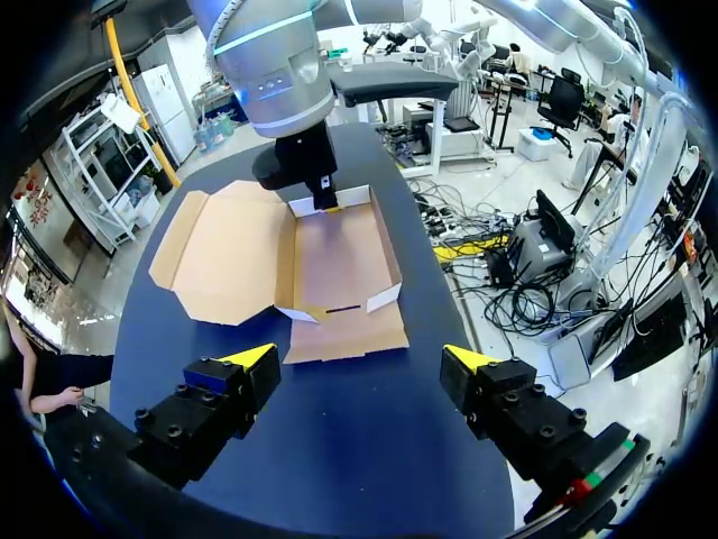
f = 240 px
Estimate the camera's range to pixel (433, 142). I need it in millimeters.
1443 mm
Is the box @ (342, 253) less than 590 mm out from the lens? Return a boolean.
true
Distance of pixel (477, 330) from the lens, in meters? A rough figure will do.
0.88 m
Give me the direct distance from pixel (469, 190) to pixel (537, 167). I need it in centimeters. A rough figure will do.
101 cm
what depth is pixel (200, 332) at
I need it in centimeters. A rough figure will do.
29 cm
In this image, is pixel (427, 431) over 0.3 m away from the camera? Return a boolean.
false
